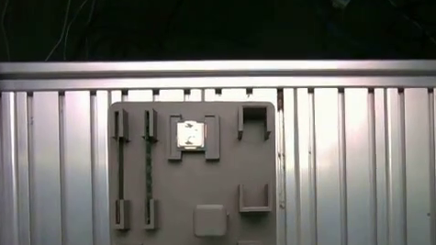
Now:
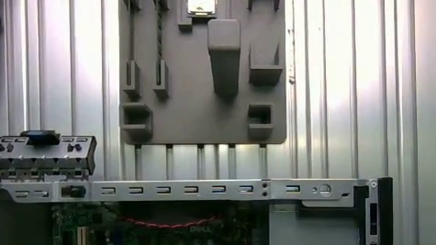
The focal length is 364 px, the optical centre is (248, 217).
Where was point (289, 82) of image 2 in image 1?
[280, 207]
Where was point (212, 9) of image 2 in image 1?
[201, 143]
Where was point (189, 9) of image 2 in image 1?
[178, 143]
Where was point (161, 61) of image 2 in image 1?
[150, 199]
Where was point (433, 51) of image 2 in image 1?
[424, 176]
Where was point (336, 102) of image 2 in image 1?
[326, 229]
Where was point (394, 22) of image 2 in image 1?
[385, 147]
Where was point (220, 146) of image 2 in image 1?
out of view
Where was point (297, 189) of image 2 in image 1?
out of view
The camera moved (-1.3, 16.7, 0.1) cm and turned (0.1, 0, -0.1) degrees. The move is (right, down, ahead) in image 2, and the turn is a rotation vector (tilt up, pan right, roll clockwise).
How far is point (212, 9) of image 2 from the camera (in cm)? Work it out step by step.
In image 1: (201, 143)
Lens distortion: small
Without the rotation = (201, 143) rotated by (-0.1, 0, 0.1) degrees = (201, 144)
Parallax in y = 144 − 9 = 135 px
Pixels from centre = 144 − 217 = -73 px
Depth = (focal length × move down − pixels from centre × move ahead) ÷ parallax = (364 × 16.7 − (-73) × 0.1) ÷ 135 = (6078.8 − (-7.3)) ÷ 135 = 6086.1 ÷ 135 = 45.1 cm
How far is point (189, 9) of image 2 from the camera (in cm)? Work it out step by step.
In image 1: (178, 143)
Lens distortion: small
Without the rotation = (178, 143) rotated by (-0.1, 0, 0.1) degrees = (178, 144)
Parallax in y = 144 − 9 = 135 px
Pixels from centre = 144 − 217 = -73 px
Depth = (focal length × move down − pixels from centre × move ahead) ÷ parallax = (364 × 16.7 − (-73) × 0.1) ÷ 135 = (6078.8 − (-7.3)) ÷ 135 = 6086.1 ÷ 135 = 45.1 cm
